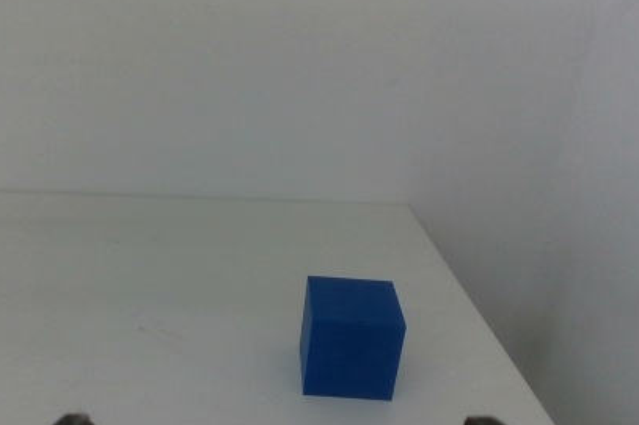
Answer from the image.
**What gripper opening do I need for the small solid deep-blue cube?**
52 mm

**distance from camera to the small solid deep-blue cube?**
370 mm

